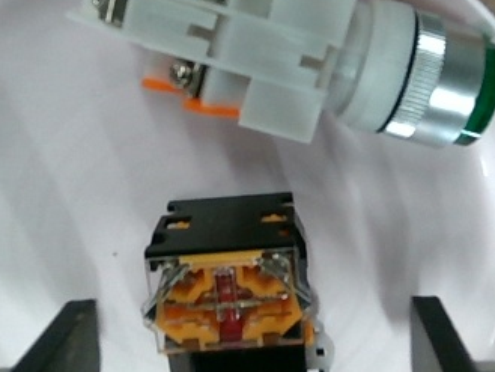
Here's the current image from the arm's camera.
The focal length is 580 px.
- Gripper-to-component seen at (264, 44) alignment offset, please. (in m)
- right: 0.005 meters, up: 0.076 meters
